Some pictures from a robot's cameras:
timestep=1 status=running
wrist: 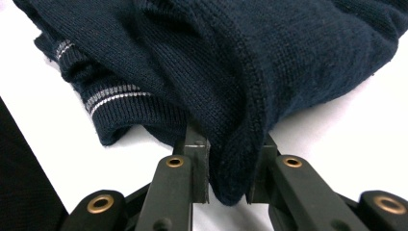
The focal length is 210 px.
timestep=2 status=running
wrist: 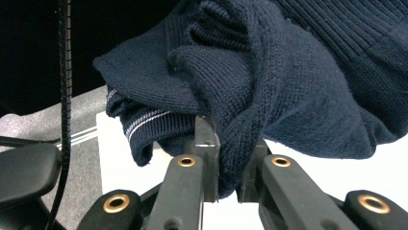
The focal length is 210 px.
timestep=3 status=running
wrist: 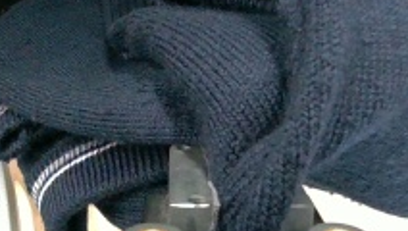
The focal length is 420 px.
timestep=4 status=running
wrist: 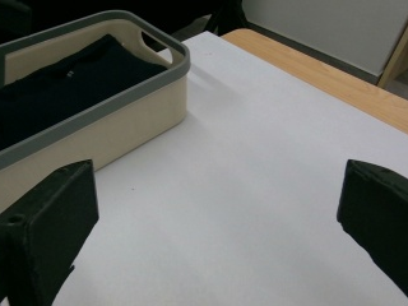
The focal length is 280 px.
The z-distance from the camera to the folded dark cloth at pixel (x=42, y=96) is 331 millimetres.
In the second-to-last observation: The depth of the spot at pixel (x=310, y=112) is 74 millimetres.
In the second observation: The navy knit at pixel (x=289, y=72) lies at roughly 77 millimetres from the camera.
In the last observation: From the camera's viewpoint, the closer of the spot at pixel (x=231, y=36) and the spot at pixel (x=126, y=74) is the spot at pixel (x=126, y=74).
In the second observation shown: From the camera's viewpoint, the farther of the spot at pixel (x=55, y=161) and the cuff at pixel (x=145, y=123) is the spot at pixel (x=55, y=161).
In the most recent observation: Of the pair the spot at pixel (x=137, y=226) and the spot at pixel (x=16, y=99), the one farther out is the spot at pixel (x=16, y=99).
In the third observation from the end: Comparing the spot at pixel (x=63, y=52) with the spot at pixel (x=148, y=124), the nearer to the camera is the spot at pixel (x=148, y=124).
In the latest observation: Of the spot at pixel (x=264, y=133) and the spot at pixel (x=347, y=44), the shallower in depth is the spot at pixel (x=264, y=133).
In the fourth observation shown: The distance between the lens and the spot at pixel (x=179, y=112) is 343 millimetres.
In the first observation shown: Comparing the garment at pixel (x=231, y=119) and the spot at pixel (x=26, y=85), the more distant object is the spot at pixel (x=26, y=85).
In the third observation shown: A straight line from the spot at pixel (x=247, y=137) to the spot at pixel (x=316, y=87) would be 16 millimetres long.
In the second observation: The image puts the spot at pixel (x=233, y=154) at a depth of 77 millimetres.
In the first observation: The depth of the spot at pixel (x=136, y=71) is 106 millimetres.
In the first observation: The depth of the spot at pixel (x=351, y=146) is 160 millimetres.
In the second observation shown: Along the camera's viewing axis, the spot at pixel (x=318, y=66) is 82 millimetres out.
